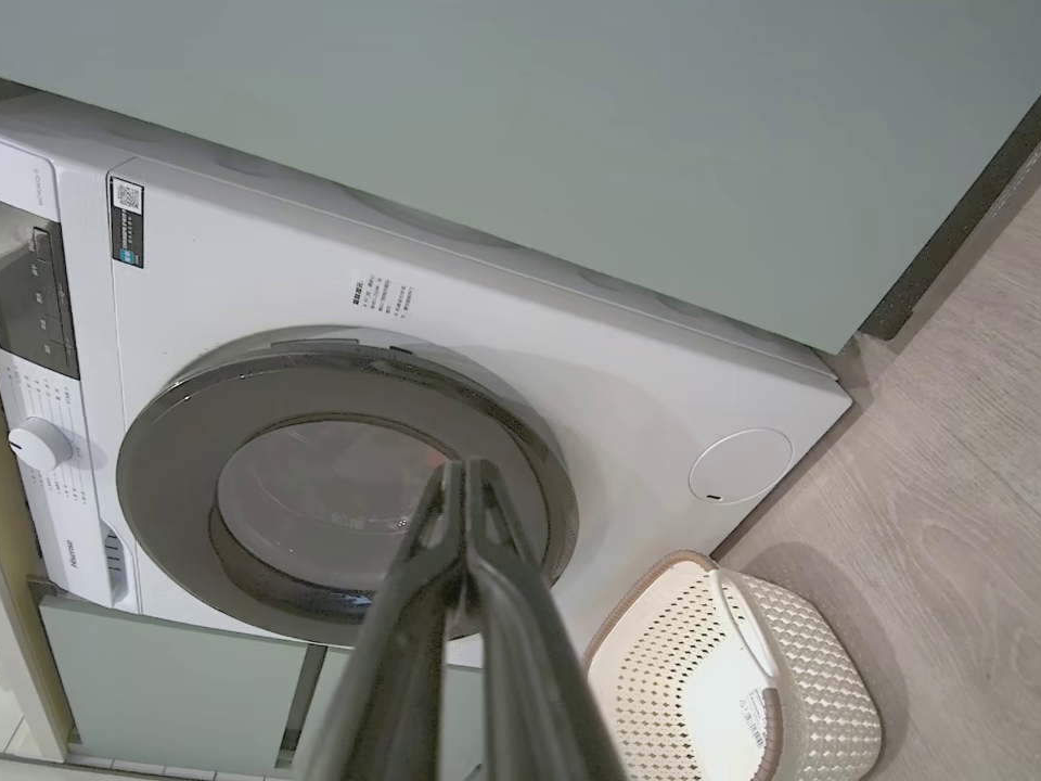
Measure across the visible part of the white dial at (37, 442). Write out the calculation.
Physical size ≈ 5.4 cm
Opposite edges: (23, 422), (55, 467)
Apparent size = √((55 - 23)² + (467 - 422)²) = 55 px
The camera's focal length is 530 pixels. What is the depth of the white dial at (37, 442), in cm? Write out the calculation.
Distance from the camera = focal length · physical size / apparent size = 530 · 5.4 / 55 = 52.0 cm
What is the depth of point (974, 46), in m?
0.35
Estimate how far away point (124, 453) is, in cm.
49.7
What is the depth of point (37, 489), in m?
0.59
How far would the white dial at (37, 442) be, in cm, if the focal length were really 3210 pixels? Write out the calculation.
Distance from the camera = focal length · physical size / apparent size = 3210 · 5.4 / 55 = 315.2 cm
